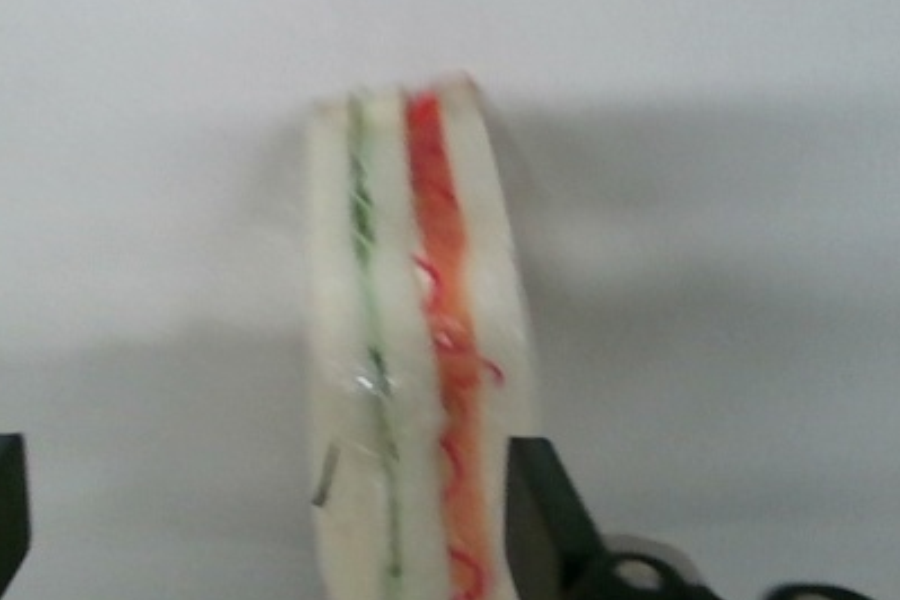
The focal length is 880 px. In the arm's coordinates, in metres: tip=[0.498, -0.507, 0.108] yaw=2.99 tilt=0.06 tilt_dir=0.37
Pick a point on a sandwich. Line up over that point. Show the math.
Sandwich: at (416, 391)
Going straight down, the gripper lands at: (296, 350)
Offset right in the picture ≈ 0.028 m
Offset up in the picture ≈ -0.005 m
Picture right, in the arm's axes = (cos(yaw), sin(yaw)) = (cos(2.99), sin(2.99)) = (-0.989, 0.151)
Picture up, in the arm's axes = (-sin(yaw), cos(yaw)) = (-0.151, -0.989)
Move = offset right × picture right + offset up × picture up = 0.028 × (-0.989, 0.151) + (-0.005) × (-0.151, -0.989) = (-0.027, 0.009) m
New position = tip + move = (0.498, -0.507) + (-0.027, 0.009) = (0.471, -0.498) m
Length of the move = √((-0.027)² + 0.009²) = 0.028 m
Lined up before moving (within 0.02 m)? 0.028 ≥ 0.02, so no
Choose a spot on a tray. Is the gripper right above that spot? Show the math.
Tray: at (16, 208)
Going straight down, the gripper lands at: (296, 350)
Offset right in the picture ≈ -0.089 m
Offset up in the picture ≈ 0.023 m
Picture right, in the arm's axes = (cos(yaw), sin(yaw)) = (cos(2.99), sin(2.99)) = (-0.989, 0.151)
Picture up, in the arm's axes = (-sin(yaw), cos(yaw)) = (-0.151, -0.989)
Move = offset right × picture right + offset up × picture up = -0.089 × (-0.989, 0.151) + 0.023 × (-0.151, -0.989) = (0.085, -0.036) m
New position = tip + move = (0.498, -0.507) + (0.085, -0.036) = (0.583, -0.543) m
Length of the move = √(0.085² + (-0.036)²) = 0.092 m
Lined up (within 0.02 m)? 0.092 ≥ 0.02, so no
